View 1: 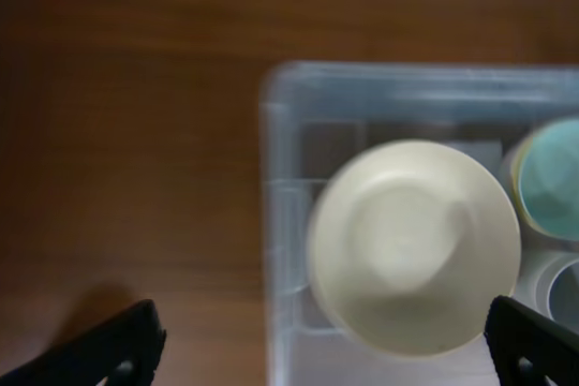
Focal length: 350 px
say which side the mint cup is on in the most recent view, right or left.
right
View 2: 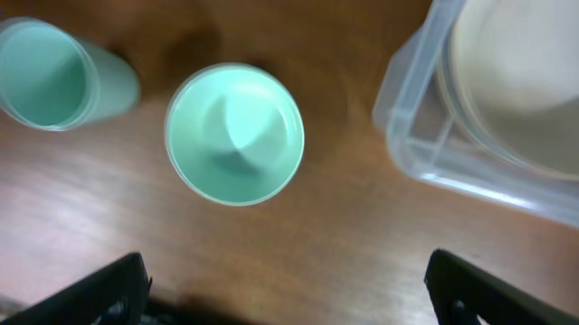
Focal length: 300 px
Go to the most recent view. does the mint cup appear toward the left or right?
left
